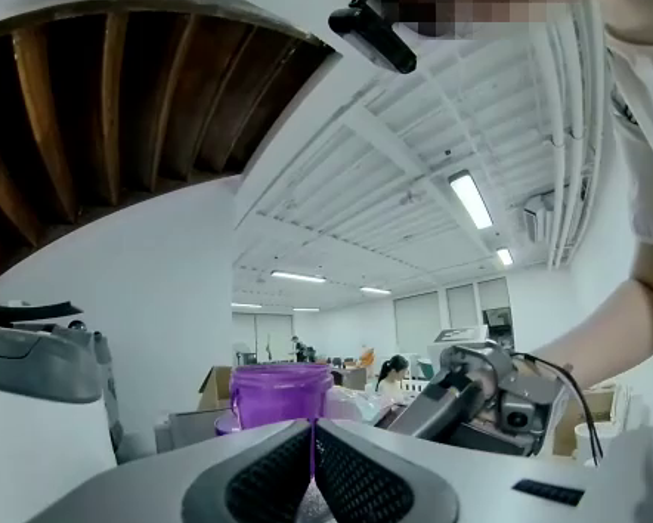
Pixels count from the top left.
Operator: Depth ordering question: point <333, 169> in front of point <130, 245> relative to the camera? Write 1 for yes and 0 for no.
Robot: 0
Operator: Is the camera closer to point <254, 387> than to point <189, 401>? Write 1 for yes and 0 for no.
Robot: 1
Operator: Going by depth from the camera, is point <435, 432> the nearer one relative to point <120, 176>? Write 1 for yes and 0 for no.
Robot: 1
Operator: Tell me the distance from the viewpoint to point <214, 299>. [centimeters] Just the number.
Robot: 162.9
